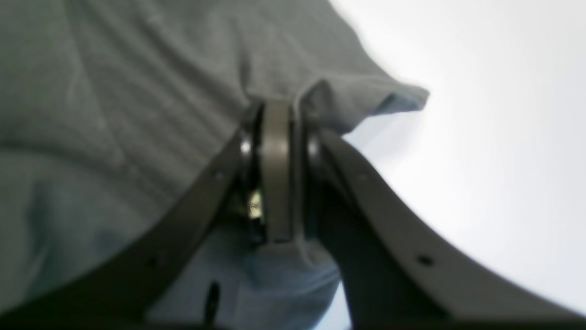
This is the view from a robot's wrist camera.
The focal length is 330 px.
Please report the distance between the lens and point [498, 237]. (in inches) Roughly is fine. Close to 9 inches.
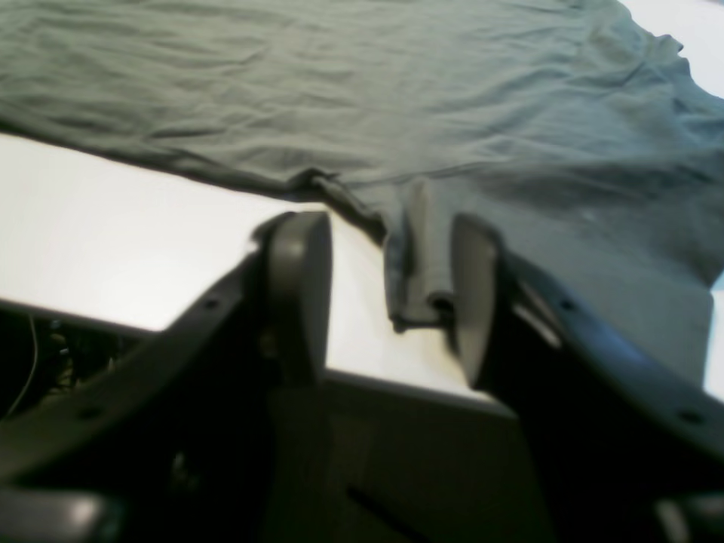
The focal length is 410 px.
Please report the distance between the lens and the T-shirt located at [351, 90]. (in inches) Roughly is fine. Close to 11 inches.
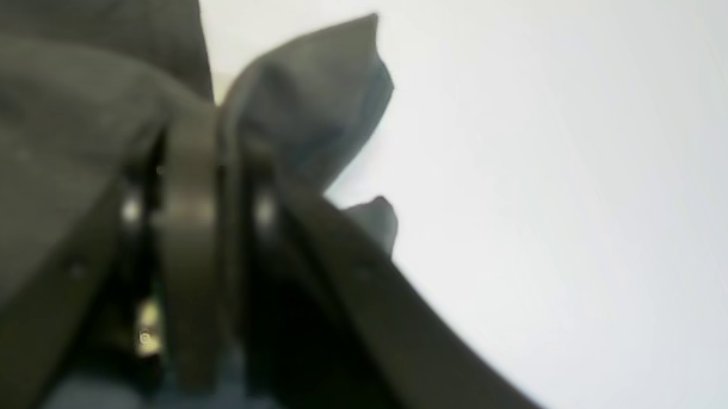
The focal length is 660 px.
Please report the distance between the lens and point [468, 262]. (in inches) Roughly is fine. Close to 10 inches.
